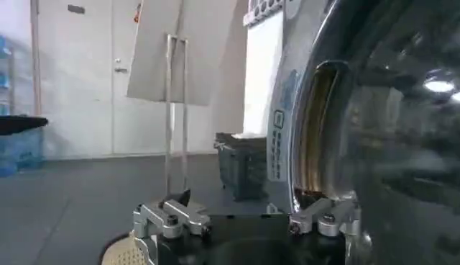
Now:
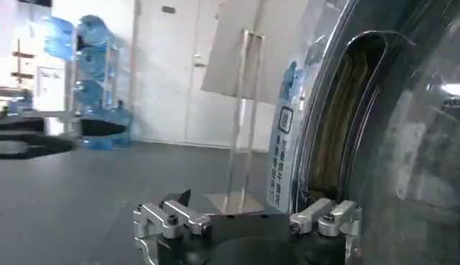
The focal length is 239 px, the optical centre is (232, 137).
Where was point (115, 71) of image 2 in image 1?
[11, 81]
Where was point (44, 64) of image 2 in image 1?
out of view
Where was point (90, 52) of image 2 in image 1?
out of view
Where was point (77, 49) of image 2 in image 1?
out of view
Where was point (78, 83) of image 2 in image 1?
out of view
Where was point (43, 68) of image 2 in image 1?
out of view
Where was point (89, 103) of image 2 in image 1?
out of view
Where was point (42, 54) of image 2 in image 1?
out of view
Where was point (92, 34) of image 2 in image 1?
out of view
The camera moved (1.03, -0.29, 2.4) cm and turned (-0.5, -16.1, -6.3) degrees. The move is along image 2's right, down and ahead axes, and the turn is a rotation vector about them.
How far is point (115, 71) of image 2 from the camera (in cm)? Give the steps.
Match in image 1: (11, 81)
Lens distortion: small
With the camera's turn undone = (11, 81) rotated by (0.5, 16.1, 6.3) degrees = (117, 72)
Shift in x = 117 - 115 = 2 px, too small to triangulate
Estimated depth: about 292.2 cm
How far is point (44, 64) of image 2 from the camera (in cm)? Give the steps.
Match in image 1: out of view, so can't triangulate
Estimated depth: about 252.7 cm
